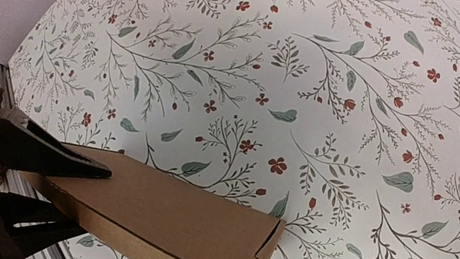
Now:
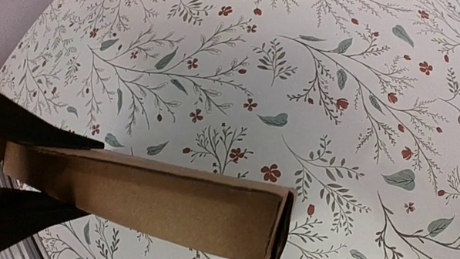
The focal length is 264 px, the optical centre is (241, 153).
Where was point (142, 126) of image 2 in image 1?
[157, 113]
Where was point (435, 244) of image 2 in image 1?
[428, 246]
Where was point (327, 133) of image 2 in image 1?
[333, 132]
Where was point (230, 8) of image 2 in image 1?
[247, 4]
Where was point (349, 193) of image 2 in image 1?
[349, 190]
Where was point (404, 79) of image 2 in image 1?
[411, 85]
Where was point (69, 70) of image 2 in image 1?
[87, 54]
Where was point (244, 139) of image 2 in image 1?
[254, 132]
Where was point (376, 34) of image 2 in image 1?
[388, 38]
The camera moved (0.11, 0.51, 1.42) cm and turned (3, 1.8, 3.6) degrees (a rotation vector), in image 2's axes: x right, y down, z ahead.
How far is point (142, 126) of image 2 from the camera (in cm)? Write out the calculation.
Match in image 1: (157, 113)
Lens distortion: too large to triangulate
Estimated depth: about 26.9 cm
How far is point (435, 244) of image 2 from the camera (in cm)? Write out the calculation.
Match in image 1: (428, 246)
Lens distortion: too large to triangulate
Estimated depth: about 18.7 cm
